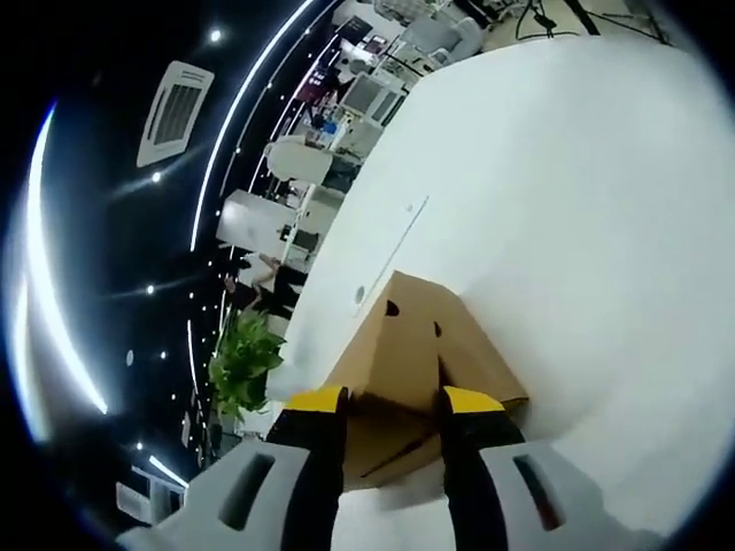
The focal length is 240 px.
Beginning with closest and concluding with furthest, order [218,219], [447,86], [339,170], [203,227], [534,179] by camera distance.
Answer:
[534,179] < [447,86] < [339,170] < [203,227] < [218,219]

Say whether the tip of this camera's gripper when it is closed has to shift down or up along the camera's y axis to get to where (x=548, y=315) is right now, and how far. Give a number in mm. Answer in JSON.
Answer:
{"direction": "up", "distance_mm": 25}

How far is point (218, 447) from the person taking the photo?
13.253 feet

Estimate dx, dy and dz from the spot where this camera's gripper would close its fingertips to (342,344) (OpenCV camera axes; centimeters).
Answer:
(-11.1, 9.2, 40.7)

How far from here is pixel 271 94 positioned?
3813mm

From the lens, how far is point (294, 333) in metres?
1.052

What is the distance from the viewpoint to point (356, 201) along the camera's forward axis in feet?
2.652

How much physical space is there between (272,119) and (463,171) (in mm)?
6421

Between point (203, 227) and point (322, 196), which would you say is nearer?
point (322, 196)

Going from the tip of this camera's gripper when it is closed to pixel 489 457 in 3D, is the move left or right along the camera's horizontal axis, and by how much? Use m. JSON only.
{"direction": "right", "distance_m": 0.020}

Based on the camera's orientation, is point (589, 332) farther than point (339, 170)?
No

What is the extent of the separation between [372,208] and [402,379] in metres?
0.583

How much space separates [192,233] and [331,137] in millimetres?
3554

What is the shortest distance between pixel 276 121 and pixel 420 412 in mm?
6617

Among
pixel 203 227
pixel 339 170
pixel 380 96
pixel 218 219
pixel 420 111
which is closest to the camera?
pixel 420 111

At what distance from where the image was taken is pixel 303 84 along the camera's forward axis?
2232 millimetres

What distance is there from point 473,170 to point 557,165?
14.5 cm

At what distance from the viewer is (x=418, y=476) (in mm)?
226

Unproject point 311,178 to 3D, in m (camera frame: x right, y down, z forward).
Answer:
(-0.808, -1.104, 2.372)

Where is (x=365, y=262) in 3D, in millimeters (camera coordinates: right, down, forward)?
(-48, -42, 564)

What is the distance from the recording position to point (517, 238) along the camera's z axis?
23.0cm

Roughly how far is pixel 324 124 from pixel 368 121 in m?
3.415

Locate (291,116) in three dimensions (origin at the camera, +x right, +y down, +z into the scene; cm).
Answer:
(-235.2, -404.5, 462.5)

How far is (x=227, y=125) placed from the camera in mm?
2752

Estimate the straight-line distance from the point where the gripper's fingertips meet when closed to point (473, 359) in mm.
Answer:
66

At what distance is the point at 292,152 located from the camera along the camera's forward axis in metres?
2.129
